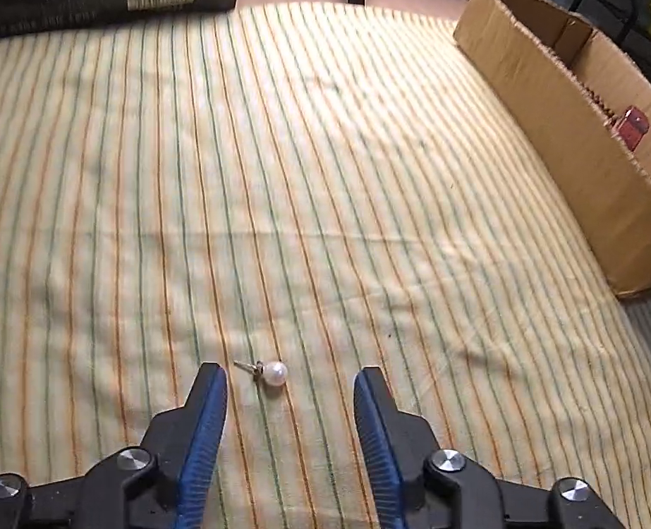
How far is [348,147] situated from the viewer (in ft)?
0.703

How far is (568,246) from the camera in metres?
0.225

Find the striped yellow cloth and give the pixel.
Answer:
(73, 219)

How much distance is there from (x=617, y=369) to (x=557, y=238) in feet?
0.269

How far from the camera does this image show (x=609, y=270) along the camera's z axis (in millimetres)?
217

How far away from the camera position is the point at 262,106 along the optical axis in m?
0.219

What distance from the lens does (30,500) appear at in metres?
0.060

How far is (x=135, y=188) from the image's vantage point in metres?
0.172

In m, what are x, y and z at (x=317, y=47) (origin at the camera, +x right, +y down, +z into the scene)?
(-0.003, -0.144, 0.265)

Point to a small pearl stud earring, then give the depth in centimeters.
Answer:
(273, 373), 14.3 centimeters

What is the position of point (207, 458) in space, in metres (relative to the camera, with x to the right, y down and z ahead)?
(-0.026, 0.044, 0.090)

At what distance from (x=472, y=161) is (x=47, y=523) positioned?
24.8cm

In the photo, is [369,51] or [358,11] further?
[358,11]

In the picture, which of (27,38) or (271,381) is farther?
(27,38)

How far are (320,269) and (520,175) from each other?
0.499 ft

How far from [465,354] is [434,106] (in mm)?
165

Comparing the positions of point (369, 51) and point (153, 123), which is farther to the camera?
point (369, 51)

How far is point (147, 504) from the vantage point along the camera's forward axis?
0.066 meters

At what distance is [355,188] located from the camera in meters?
0.202
